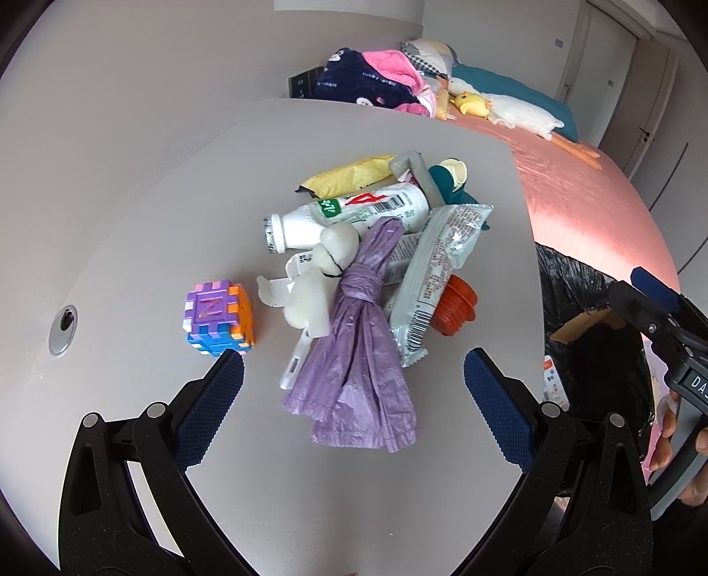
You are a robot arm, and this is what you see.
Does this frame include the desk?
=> Yes
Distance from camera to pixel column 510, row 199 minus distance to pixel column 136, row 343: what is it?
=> Measured from the camera, pixel column 510, row 199 sits behind pixel column 136, row 343 by 13 centimetres.
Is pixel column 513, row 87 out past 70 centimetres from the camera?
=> Yes
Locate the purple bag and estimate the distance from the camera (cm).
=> column 359, row 337, 16 centimetres
